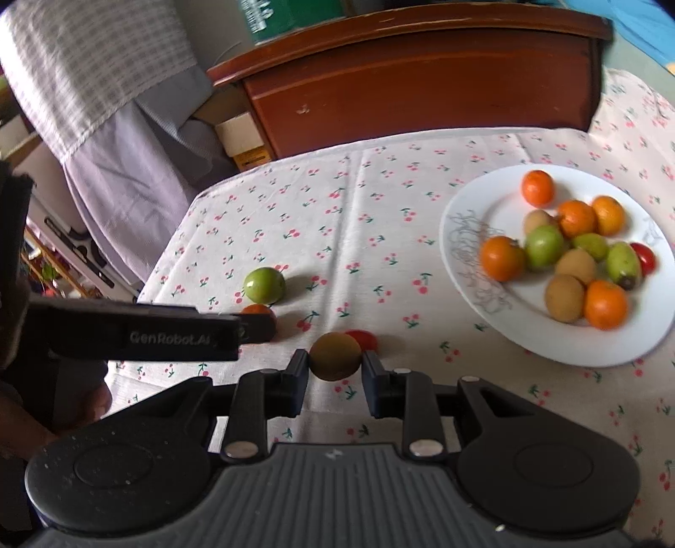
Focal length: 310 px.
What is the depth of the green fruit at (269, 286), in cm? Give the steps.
Actual size ≈ 3.3 cm
Endpoints: (243, 286), (285, 286)
Size in the image = 285 - 243 = 42 px
Depth = focal length · actual size / size in the image = 310 · 3.3 / 42 = 24.4 cm
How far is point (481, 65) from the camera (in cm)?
25.4
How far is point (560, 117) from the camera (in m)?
0.270
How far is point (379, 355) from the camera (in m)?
0.191
